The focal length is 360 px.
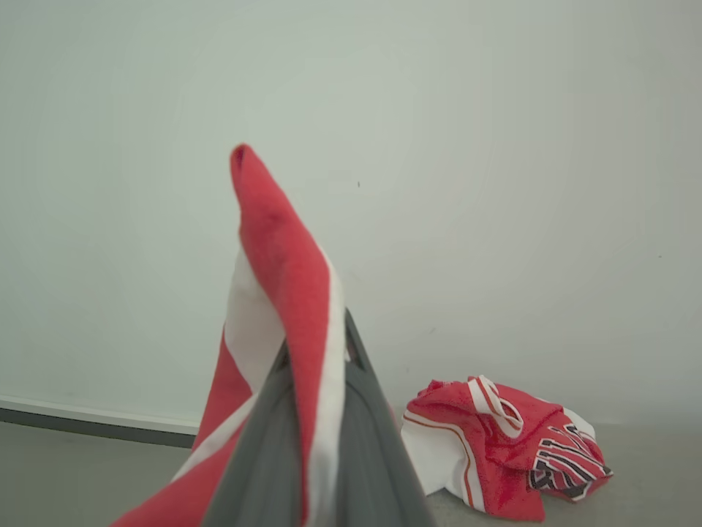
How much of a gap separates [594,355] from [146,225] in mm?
847

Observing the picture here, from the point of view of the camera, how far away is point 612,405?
2.319 feet

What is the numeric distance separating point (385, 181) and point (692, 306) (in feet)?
1.989

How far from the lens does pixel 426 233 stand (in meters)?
0.610

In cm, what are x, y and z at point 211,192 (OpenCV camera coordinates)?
(-23.1, -11.8, 58.5)

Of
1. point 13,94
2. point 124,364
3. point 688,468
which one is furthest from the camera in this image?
point 124,364

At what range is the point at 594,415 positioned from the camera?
0.713 m

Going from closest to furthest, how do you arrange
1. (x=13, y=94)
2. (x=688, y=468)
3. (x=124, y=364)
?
(x=688, y=468) → (x=13, y=94) → (x=124, y=364)

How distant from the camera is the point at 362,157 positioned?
1.900 feet

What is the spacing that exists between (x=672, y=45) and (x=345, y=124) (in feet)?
1.624

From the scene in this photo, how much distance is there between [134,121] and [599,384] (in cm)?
95.7

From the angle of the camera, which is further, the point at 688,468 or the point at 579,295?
the point at 579,295

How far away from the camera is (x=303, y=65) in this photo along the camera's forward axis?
54.4 centimetres

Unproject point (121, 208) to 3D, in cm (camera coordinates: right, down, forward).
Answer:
(-39.1, -9.4, 58.7)

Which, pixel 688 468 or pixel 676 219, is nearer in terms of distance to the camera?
pixel 688 468

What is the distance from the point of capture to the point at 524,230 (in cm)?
61.2

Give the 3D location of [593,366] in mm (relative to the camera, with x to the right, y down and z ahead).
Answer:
(460, 195, 681)

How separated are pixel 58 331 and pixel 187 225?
35.3 cm

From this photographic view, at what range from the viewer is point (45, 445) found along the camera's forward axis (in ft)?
2.205

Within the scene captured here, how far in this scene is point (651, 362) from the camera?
68.1 centimetres

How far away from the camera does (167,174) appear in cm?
57.6

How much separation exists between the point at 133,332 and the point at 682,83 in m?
1.005

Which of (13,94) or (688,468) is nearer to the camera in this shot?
(688,468)
